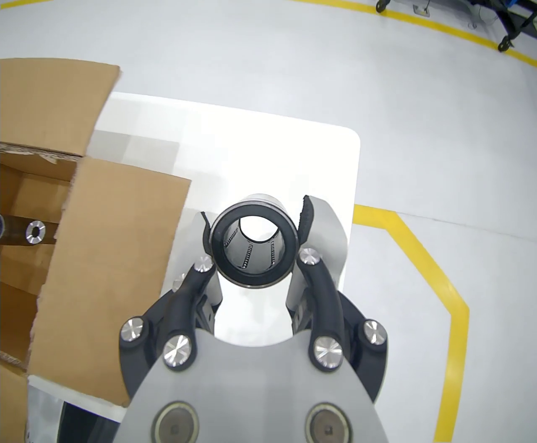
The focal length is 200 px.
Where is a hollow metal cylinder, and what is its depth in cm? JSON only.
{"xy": [248, 262], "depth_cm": 11.6}
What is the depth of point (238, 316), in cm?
32.9
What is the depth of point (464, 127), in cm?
107.6
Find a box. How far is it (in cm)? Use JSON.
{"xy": [73, 291], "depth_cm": 18.7}
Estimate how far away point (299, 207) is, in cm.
35.6
